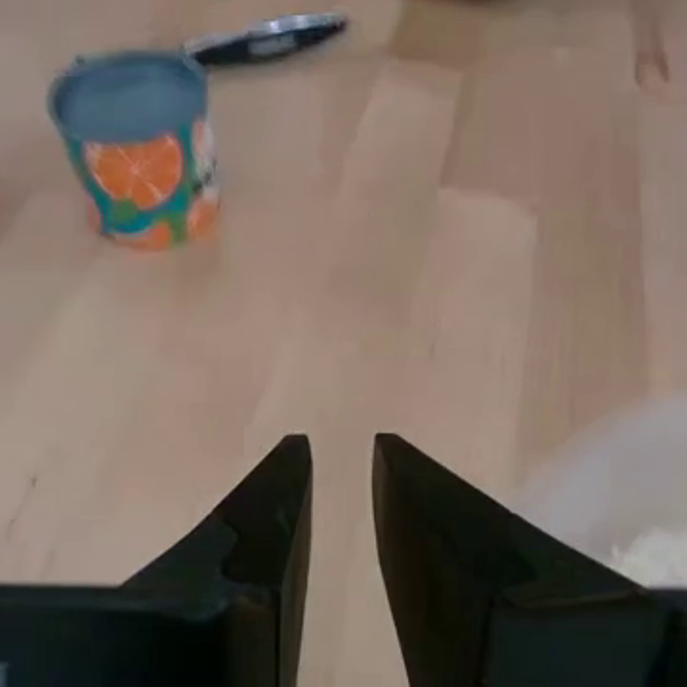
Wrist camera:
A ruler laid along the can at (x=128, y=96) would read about 8.5 cm.
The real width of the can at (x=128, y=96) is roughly 5.8 cm.
